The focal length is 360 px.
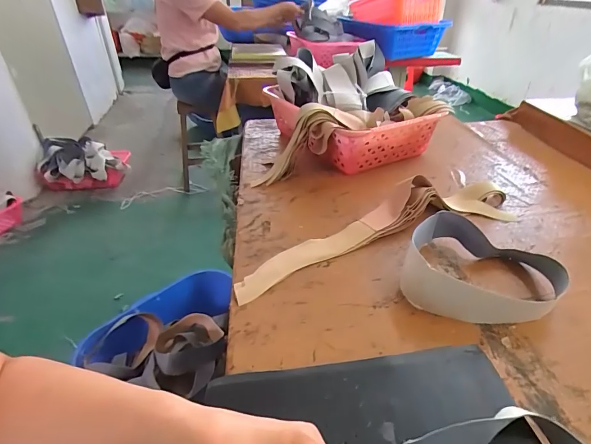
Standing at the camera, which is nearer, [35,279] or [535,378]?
[535,378]

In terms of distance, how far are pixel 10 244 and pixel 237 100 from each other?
112.8 cm

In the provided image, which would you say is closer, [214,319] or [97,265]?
[214,319]

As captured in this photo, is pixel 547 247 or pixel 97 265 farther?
pixel 97 265

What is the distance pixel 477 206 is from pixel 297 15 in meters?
1.26

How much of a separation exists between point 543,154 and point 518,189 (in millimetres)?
306

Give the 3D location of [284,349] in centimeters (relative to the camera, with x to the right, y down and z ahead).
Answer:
(-1.1, 15.4, 43.9)

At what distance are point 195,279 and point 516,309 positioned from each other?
1.05 m

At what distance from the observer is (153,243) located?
1749 millimetres

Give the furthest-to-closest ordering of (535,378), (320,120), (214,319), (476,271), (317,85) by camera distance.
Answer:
(214,319) > (317,85) > (320,120) > (476,271) > (535,378)

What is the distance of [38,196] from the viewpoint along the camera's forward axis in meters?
1.90

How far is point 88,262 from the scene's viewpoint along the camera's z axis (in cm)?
157.9

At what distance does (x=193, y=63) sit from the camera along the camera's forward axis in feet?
5.46

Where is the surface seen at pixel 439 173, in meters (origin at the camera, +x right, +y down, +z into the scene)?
(0.340, -0.115, 0.813)

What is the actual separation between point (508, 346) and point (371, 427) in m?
0.21

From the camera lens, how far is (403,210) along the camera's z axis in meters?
0.62

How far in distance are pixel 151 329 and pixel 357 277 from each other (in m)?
0.87

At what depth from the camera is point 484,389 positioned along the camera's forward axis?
1.175 feet

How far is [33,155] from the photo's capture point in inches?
73.33

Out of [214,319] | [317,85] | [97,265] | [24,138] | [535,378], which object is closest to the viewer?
[535,378]

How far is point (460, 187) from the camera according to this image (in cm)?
76.7

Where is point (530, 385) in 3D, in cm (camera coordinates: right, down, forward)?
(26.6, 18.4, 38.1)

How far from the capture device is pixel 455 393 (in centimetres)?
35.7
